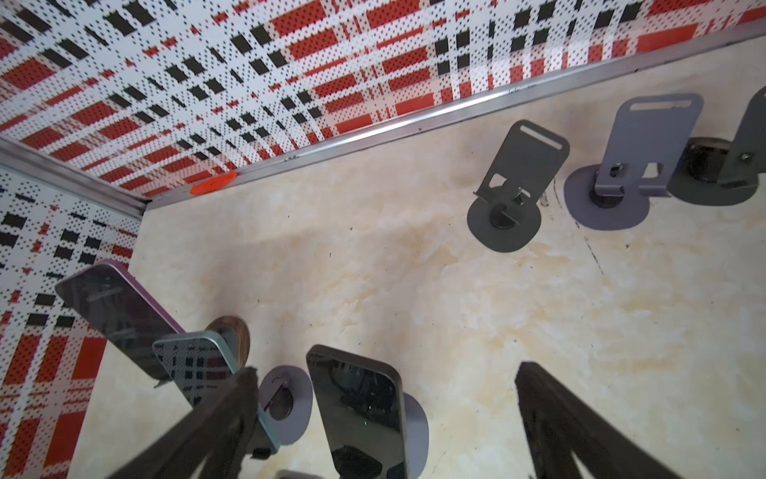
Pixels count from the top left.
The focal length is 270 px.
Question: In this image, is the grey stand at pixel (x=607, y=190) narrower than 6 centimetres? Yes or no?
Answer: no

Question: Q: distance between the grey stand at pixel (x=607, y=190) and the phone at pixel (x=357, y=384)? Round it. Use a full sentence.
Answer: The grey stand at pixel (x=607, y=190) and the phone at pixel (x=357, y=384) sit about 11 inches from each other.

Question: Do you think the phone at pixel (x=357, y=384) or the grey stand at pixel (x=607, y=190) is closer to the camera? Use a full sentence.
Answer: Between the grey stand at pixel (x=607, y=190) and the phone at pixel (x=357, y=384), the nearer to the camera turns out to be the phone.

